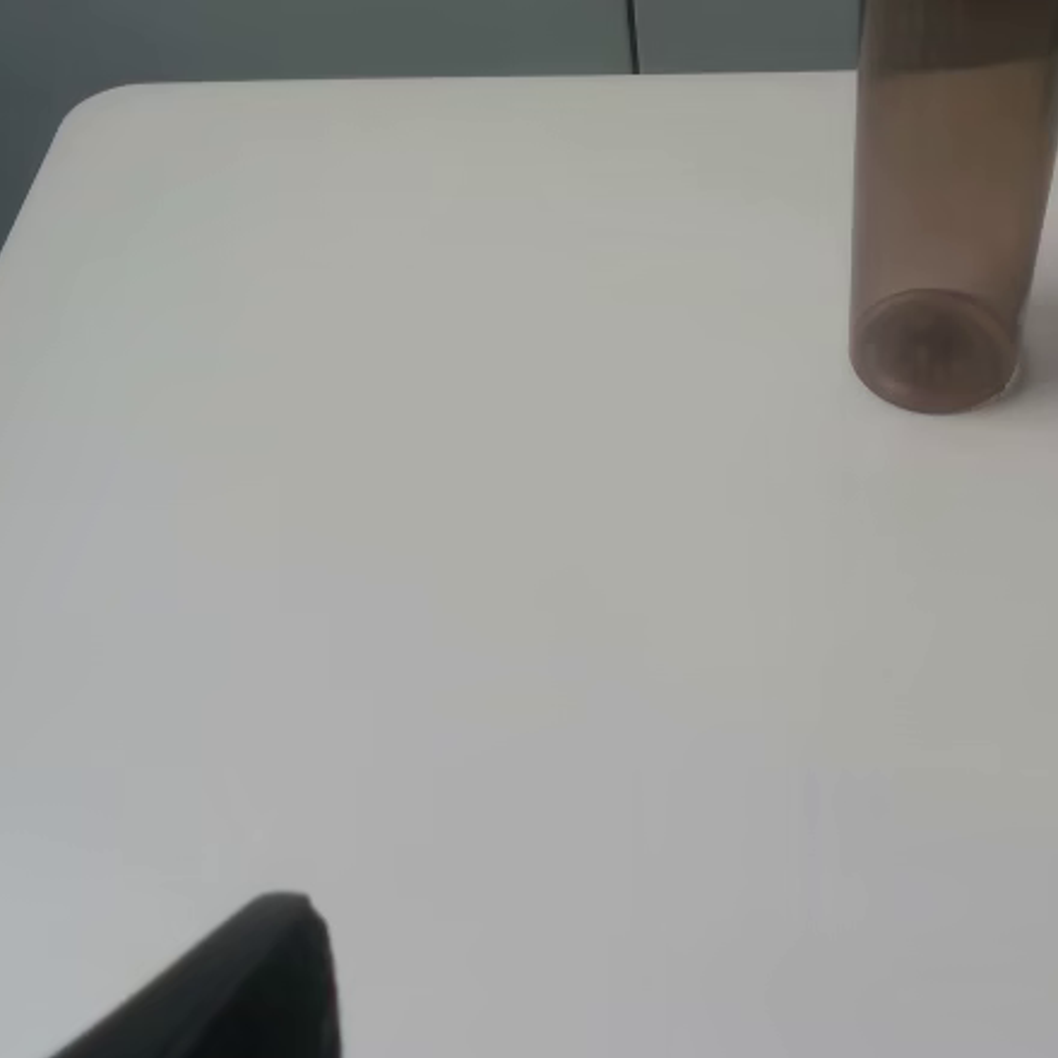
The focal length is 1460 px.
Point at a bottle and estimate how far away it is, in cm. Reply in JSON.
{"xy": [963, 75], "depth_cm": 40.9}
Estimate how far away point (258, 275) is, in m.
0.556
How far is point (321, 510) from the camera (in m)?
0.482
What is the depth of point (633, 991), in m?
0.379
